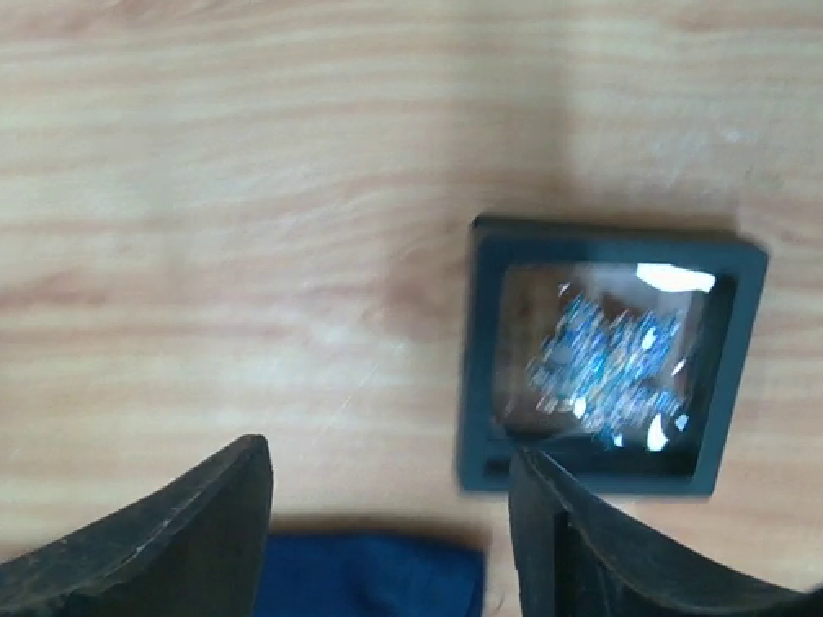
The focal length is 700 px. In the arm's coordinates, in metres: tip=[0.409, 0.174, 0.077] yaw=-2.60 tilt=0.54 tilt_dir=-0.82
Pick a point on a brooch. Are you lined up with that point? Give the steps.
Brooch: at (608, 361)
Spot straight below the gripper: (421, 361)
Gap right in the image ≈ 0.051 m
Gap up in the image ≈ 0.008 m
Image right, in the arm's axes = (cos(yaw), sin(yaw)) = (cos(-2.60), sin(-2.60)) = (-0.857, -0.516)
Image up, in the arm's axes = (-sin(yaw), cos(yaw)) = (0.516, -0.857)
Move = gap right × image right + gap up × image up = 0.051 × (-0.857, -0.516) + 0.008 × (0.516, -0.857) = (-0.040, -0.033) m
Goal = tip + move = (0.409, 0.174) + (-0.040, -0.033) = (0.369, 0.141) m
Distance to move = √((-0.040)² + (-0.033)²) = 0.052 m
Lined up (within 0.02 m)? 0.052 ≥ 0.02, so no
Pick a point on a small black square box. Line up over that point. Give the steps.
Small black square box: at (484, 374)
Spot straight below the gripper: (421, 361)
Gap right in the image ≈ 0.019 m
Gap up in the image ≈ 0.005 m
Image right, in the arm's axes = (cos(yaw), sin(yaw)) = (cos(-2.60), sin(-2.60)) = (-0.857, -0.516)
Image up, in the arm's axes = (-sin(yaw), cos(yaw)) = (0.516, -0.857)
Move = gap right × image right + gap up × image up = 0.019 × (-0.857, -0.516) + 0.005 × (0.516, -0.857) = (-0.014, -0.014) m
Goal = tip + move = (0.409, 0.174) + (-0.014, -0.014) = (0.395, 0.160) m
Distance to move = √((-0.014)² + (-0.014)²) = 0.01980 m
Lined up before the move (within 0.02 m)? 0.01980 < 0.02, so yes
